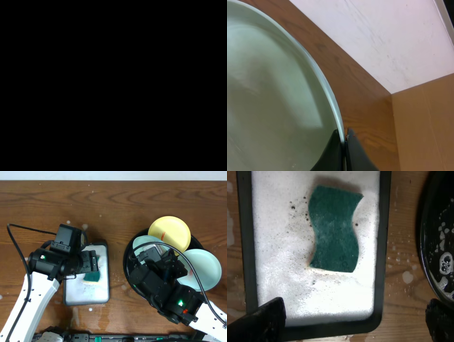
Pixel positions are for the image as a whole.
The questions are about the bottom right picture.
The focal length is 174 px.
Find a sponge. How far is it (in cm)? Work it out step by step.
Location: (335, 228)
Endpoints: (330, 270), (336, 188)
Size in the image = √((336 - 330)² + (270 - 188)²) = 82 px
Actual size ≈ 11.2 cm
Distance = focal length · actual size / size in the image = 174 · 11.2 / 82 = 23.8 cm
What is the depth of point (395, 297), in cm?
30.9
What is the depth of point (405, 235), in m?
0.29
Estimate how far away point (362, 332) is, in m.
0.28
